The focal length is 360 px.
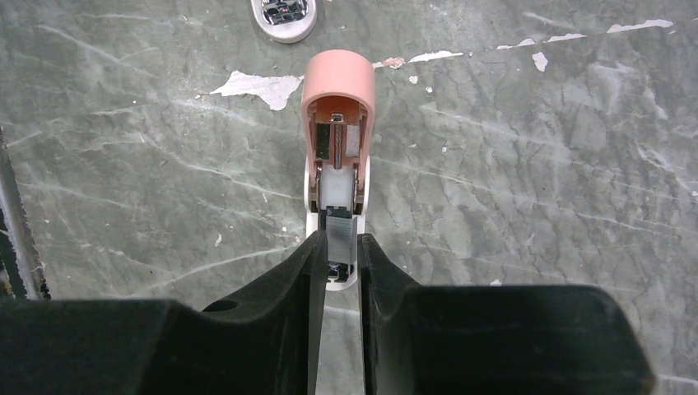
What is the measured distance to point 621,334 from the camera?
0.103 ft

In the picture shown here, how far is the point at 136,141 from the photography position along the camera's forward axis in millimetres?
167

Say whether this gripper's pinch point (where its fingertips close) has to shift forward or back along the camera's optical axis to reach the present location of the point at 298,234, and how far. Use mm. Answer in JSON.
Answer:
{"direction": "forward", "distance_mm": 27}

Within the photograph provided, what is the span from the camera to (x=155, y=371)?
0.032 m

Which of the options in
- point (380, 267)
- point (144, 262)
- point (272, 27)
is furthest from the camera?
point (144, 262)

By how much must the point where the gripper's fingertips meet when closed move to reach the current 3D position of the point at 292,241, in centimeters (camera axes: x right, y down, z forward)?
(-2.5, 0.4, 2.7)

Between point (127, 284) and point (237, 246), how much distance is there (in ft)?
0.194

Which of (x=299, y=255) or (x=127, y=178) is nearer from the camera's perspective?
(x=299, y=255)

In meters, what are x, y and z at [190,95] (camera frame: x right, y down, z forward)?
(-0.077, -0.047, 0.165)

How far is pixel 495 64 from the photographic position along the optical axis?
166mm

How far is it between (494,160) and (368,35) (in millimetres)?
84

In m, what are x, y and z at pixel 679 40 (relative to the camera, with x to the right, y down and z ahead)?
(0.152, -0.073, 0.166)

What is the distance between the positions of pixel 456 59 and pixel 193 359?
16.4 cm

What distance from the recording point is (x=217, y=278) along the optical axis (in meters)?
0.178

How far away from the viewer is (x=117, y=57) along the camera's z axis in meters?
0.162

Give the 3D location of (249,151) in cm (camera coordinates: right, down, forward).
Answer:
(-5.0, -2.1, 16.9)

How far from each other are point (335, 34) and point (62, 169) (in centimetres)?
14.4

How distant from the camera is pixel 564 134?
172mm

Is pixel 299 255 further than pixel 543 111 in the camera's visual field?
No

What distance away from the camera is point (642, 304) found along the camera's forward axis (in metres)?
0.186

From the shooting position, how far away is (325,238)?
0.489 feet

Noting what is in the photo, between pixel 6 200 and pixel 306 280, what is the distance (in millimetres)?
171

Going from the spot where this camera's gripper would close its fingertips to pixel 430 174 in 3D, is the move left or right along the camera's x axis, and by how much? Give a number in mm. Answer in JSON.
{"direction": "right", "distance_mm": 42}

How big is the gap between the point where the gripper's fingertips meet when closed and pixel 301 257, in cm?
4.1

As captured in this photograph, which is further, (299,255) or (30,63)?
(30,63)

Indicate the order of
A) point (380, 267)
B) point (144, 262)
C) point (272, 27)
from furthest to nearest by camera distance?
point (144, 262) > point (272, 27) > point (380, 267)

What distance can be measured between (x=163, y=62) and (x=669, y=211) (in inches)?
10.14
